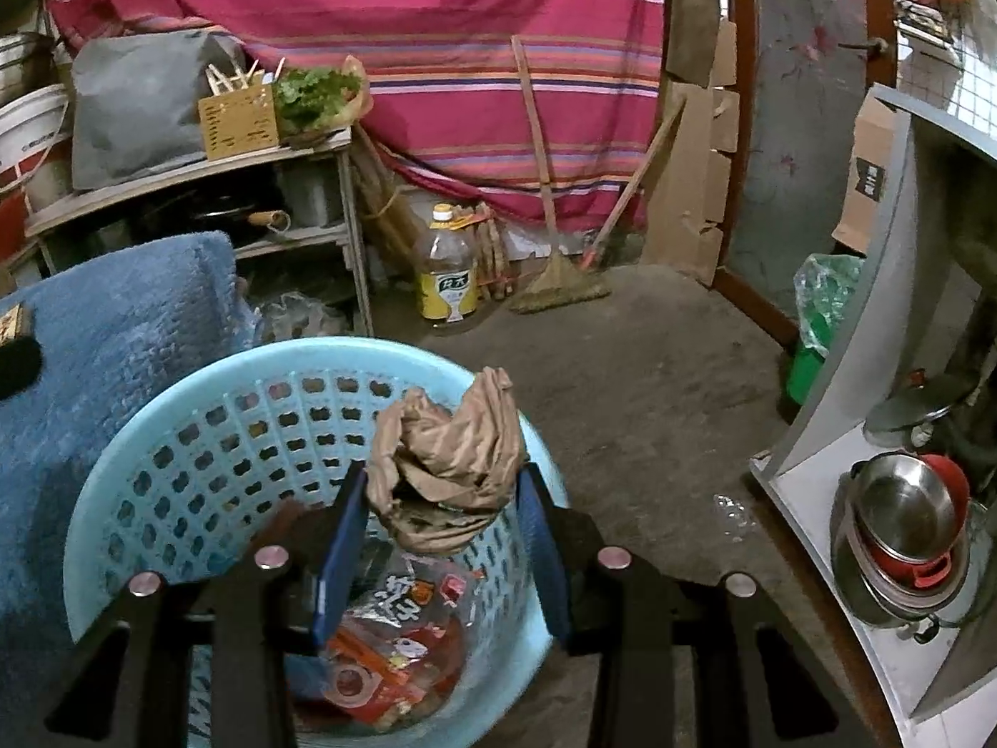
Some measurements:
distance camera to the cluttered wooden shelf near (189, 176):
0.667 m
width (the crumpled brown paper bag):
0.043 m
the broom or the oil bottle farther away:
the broom
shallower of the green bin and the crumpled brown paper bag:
the crumpled brown paper bag
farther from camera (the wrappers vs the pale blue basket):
the wrappers
